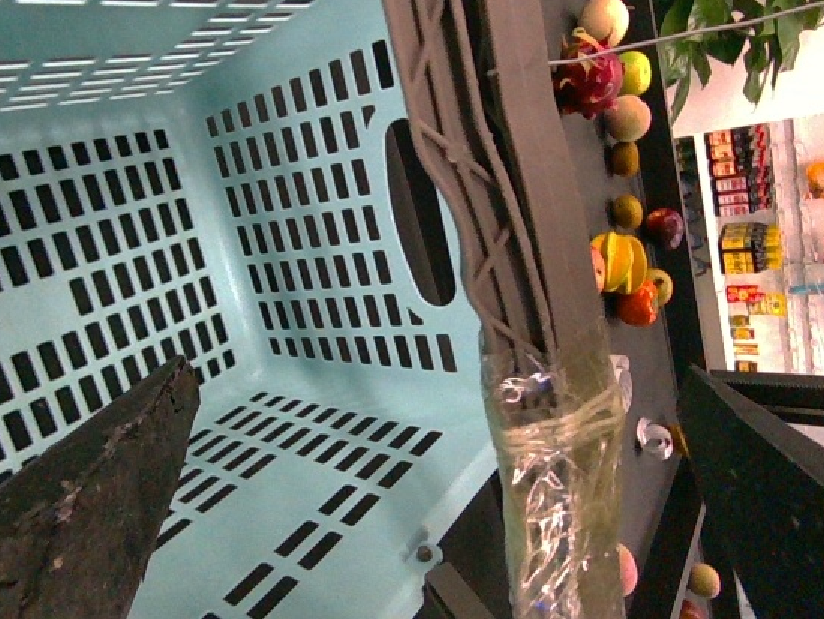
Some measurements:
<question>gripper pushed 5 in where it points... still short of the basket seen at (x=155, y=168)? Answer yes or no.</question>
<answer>Yes</answer>
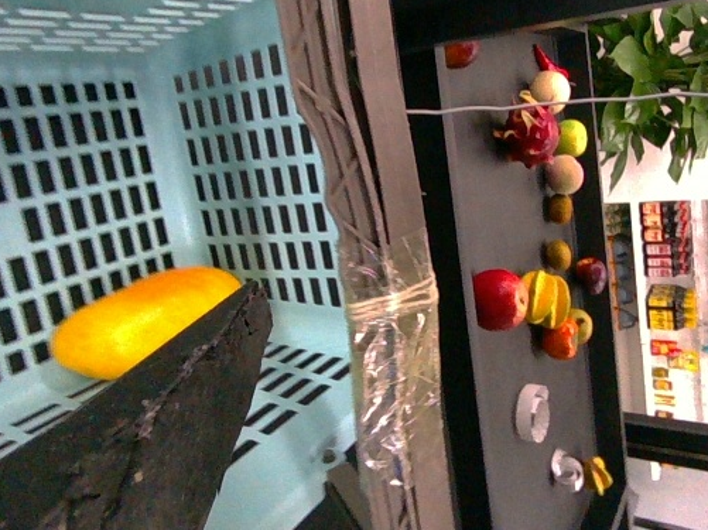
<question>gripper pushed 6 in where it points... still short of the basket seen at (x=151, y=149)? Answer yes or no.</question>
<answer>Yes</answer>
